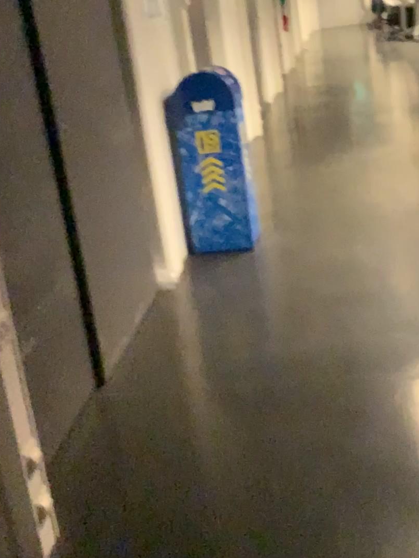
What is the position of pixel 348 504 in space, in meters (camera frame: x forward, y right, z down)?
(2.50, 0.41, 0.66)

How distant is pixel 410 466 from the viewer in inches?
103

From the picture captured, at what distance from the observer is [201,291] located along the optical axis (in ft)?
14.4

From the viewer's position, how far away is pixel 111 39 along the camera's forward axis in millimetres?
3889

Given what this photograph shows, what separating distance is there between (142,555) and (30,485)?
1.22 ft

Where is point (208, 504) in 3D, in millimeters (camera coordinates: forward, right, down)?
(2618, 1, 682)

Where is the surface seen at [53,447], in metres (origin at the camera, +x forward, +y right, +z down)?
(2.96, -0.53, 0.57)

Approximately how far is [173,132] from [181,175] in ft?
0.83

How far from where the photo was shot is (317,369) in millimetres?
3356

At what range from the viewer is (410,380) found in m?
3.13

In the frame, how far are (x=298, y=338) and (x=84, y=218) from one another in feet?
3.47

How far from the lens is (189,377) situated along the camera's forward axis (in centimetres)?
347

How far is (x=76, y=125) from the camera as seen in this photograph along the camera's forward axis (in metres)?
3.37

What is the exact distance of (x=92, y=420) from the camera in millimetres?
3195

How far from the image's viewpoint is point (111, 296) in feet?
11.9

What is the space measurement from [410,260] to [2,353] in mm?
2521
